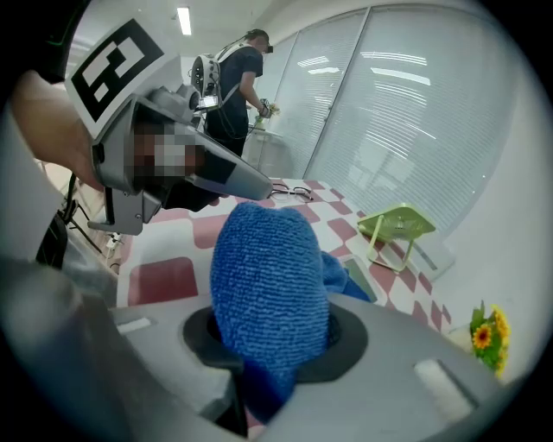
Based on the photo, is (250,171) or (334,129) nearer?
(250,171)

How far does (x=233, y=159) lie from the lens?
8.9cm

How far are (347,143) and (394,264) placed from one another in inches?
33.08

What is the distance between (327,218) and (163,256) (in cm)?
31.7

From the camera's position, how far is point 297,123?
3.720ft

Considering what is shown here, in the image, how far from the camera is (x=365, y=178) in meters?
0.695

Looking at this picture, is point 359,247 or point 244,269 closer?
point 244,269

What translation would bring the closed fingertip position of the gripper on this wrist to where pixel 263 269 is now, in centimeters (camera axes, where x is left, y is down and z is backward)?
(-0.1, -3.1, 5.0)

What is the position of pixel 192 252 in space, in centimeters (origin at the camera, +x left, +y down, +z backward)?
(10.7, 4.1, -14.5)

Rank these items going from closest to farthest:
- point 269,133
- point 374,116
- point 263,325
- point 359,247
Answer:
point 263,325 → point 359,247 → point 374,116 → point 269,133

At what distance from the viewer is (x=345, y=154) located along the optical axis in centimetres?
79.0

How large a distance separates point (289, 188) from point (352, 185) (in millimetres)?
634

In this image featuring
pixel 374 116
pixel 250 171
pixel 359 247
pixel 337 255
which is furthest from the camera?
pixel 374 116

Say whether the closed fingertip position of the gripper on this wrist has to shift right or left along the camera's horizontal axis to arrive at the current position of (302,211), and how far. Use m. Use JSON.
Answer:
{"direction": "right", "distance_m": 0.065}

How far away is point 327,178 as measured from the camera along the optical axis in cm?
95.3

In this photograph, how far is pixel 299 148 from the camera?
1.179 metres

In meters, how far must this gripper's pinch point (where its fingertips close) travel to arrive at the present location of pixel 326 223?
0.221

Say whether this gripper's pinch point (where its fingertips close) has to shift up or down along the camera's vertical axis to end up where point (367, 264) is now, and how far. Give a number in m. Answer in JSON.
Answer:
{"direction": "down", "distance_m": 0.036}

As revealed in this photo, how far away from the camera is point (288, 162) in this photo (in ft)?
4.449

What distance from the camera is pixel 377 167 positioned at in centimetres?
62.4

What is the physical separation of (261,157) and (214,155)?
2011 millimetres

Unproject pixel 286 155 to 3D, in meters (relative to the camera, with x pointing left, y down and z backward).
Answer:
(-0.099, -0.720, -1.366)

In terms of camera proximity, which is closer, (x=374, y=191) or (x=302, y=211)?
(x=302, y=211)

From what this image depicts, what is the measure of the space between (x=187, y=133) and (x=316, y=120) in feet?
4.089

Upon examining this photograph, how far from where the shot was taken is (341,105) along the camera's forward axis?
71.6 centimetres

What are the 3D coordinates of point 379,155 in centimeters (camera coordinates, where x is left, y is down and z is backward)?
(-59.4, -37.5, -59.7)

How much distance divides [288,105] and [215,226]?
5.499ft
